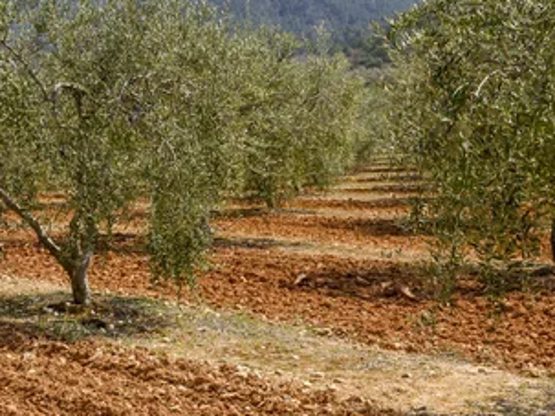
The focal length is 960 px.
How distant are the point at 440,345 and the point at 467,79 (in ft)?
19.2

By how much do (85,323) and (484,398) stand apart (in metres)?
5.36

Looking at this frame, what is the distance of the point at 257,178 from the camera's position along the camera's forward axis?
27842 millimetres

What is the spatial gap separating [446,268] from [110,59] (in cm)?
615

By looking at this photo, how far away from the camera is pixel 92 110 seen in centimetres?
1233

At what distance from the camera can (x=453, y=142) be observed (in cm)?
751

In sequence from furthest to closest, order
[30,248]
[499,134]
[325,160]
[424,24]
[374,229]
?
[325,160], [374,229], [30,248], [424,24], [499,134]

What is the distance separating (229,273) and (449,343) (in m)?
5.49

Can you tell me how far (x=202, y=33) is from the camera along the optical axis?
61.3 feet

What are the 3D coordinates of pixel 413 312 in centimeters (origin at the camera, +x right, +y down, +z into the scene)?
(208, 161, 1492)

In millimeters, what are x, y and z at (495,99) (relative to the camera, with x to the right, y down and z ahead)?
(1625, -809, 7330)

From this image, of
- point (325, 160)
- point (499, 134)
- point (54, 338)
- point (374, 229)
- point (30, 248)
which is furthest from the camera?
point (325, 160)

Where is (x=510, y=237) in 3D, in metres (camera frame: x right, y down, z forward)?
(1.76, 0.22, 7.44)

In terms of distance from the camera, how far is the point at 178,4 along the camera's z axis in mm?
15738

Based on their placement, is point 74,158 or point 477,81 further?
point 74,158

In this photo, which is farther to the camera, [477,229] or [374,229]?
[374,229]

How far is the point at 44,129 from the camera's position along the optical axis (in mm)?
11880

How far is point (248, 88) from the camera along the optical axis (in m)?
22.1

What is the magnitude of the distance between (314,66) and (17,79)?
24.1m

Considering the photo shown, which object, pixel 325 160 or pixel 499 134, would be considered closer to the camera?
pixel 499 134

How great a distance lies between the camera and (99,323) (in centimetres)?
1272

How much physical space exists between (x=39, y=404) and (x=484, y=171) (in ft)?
15.9

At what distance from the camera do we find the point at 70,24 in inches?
500
